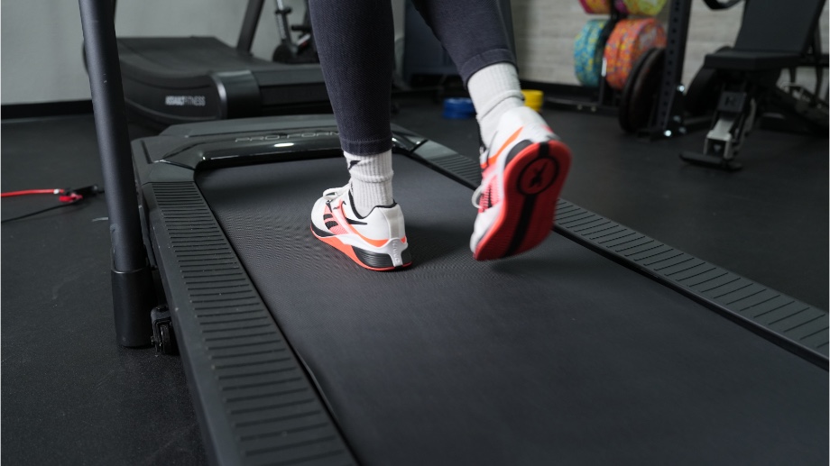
> Distance of the black weight plate at <641, 91> from the lens in feet?
13.4
> is the white crew sock at <494, 95> nearer to camera compared to the spot at pixel <725, 160>
Yes or no?
yes
> Let me check the distance from the sneaker with red sole at <519, 187> to the white crew sock at <494, 95>. In feet, please.
0.6
> So is the spot at pixel <161, 107> further from the camera than 24 feet, would you say? Yes or no?
no
> Tell me how far into the scene the sneaker with red sole at <519, 187> sits, measured from the camera. In feet, please.
4.6
